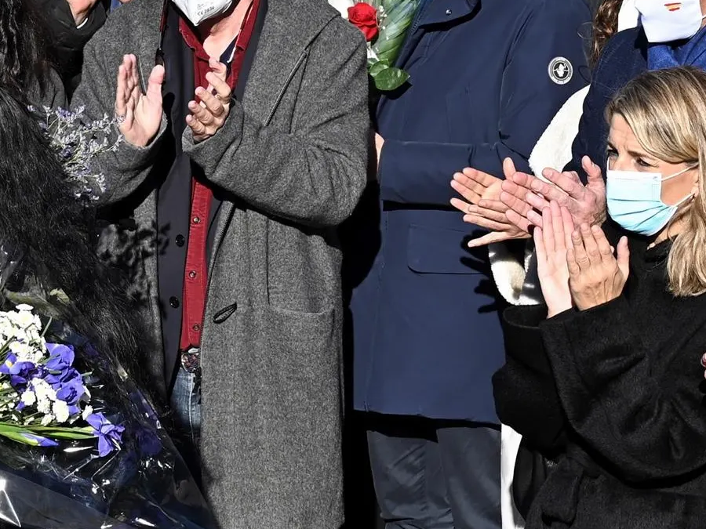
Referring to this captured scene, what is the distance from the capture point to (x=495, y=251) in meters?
5.09

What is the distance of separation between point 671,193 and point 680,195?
2cm

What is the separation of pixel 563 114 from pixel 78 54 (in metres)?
1.90

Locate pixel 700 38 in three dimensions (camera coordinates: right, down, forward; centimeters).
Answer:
(98, -64, 483)

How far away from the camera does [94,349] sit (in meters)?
3.71

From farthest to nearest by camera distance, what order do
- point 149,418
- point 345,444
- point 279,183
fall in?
point 345,444 > point 279,183 > point 149,418

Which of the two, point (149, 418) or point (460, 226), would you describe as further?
point (460, 226)

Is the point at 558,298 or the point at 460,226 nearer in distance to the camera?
the point at 558,298

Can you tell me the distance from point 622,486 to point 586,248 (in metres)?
0.59

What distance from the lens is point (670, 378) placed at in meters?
4.09

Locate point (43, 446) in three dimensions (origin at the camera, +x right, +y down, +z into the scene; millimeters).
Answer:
(-656, 386, 3582)

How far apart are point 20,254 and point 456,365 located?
1.95 metres

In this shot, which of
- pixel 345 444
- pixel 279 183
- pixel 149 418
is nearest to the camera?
pixel 149 418

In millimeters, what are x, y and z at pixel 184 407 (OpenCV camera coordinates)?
(-501, 428, 5052)

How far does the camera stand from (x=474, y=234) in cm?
542

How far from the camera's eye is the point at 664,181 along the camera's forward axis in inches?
167

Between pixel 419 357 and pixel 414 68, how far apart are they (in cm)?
94

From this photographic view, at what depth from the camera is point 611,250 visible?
4.23m

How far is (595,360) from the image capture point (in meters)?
4.07

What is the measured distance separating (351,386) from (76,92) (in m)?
1.45

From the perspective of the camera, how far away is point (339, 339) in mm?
5090

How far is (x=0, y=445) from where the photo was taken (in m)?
3.57

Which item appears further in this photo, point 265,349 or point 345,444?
point 345,444
